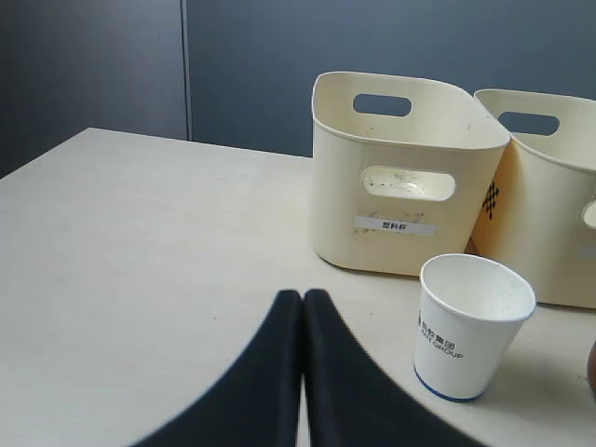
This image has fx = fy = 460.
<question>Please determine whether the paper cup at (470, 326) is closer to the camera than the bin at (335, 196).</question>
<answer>Yep.</answer>
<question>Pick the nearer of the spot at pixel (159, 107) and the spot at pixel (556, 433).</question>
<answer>Should be the spot at pixel (556, 433).</answer>
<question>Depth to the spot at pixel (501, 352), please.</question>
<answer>Its depth is about 32.4 cm.</answer>
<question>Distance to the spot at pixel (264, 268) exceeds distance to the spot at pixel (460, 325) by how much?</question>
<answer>16.3 cm farther.</answer>
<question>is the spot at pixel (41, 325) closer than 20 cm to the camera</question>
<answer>Nope.</answer>
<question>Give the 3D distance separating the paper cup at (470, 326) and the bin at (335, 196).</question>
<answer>About 18.3 cm.</answer>
